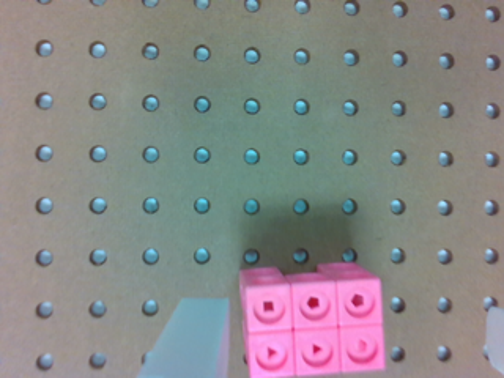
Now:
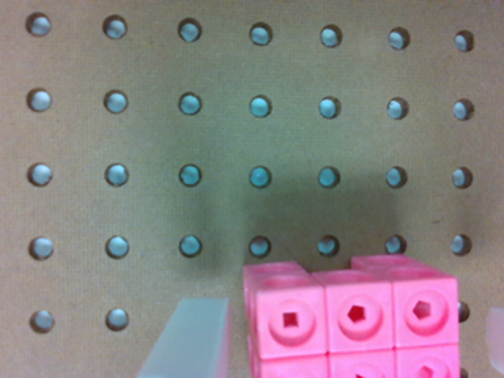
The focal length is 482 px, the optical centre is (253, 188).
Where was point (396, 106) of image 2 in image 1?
[349, 154]
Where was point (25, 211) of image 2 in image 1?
[87, 231]
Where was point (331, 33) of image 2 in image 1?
[302, 104]
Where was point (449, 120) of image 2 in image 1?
[387, 165]
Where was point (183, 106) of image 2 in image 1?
[197, 156]
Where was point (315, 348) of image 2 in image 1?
[284, 325]
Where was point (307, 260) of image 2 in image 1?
[285, 266]
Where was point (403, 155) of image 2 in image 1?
[355, 190]
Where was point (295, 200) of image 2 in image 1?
[276, 223]
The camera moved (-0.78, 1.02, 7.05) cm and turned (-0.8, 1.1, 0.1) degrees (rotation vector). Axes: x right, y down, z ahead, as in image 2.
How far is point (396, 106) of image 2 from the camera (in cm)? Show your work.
Match in image 1: (349, 154)
Lens distortion: small
With the camera's turn undone = (349, 154) rotated by (0.8, -1.1, -0.1) degrees = (339, 147)
Parallax in x = 339 - 396 = -57 px
Pixels from centre = 339 - 253 = 86 px
Depth = (focal length * move right - pixels from centre * move ahead) / parallax = (482 * (-0.78) - 86 * 7.05) / (-57) = (-375.96 - 606.3) / (-57) = -982.26 / (-57) = 17.2 cm
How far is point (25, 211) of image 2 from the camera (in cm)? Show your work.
Match in image 1: (87, 231)
Lens distortion: small
With the camera's turn undone = (87, 231) rotated by (0.8, -1.1, -0.1) degrees = (77, 225)
Parallax in x = 77 - 25 = 52 px
Pixels from centre = 77 - 253 = -176 px
Depth = (focal length * move right - pixels from centre * move ahead) / parallax = (482 * (-0.78) - (-176) * 7.05) / 52 = (-375.96 - (-1240.8)) / 52 = 864.84 / 52 = 16.6 cm
